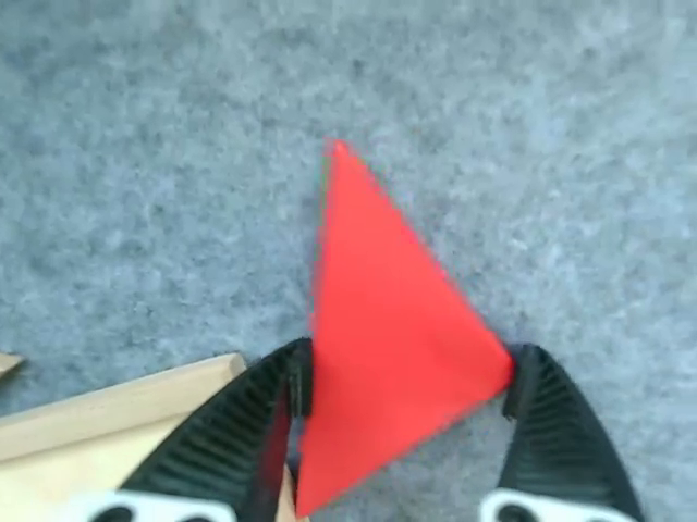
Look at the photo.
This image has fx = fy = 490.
**Question:** Guess how far the red wooden triangle at (381, 327) is from the lens. Give it in centimeters.
**Answer:** 11.1 centimetres

**Question:** Guess how far the spot at pixel (10, 266) is from the lens. Give it in centimeters.
**Answer:** 12.9 centimetres

**Question:** How far does the spot at pixel (109, 100) lie from the point of view of this shot? Give it in centimeters.
**Answer:** 11.7 centimetres

**Question:** Camera-to-spot at pixel (660, 268) range? Give it in centimeters.
**Answer:** 10.9 centimetres

**Question:** I'd like the distance from the camera to the spot at pixel (68, 368). Give it in centimeters.
**Answer:** 13.4 centimetres

**Question:** Please estimate how far the spot at pixel (322, 145) lies from the red wooden triangle at (381, 327). Give it in centimeters.
**Answer:** 4.4 centimetres

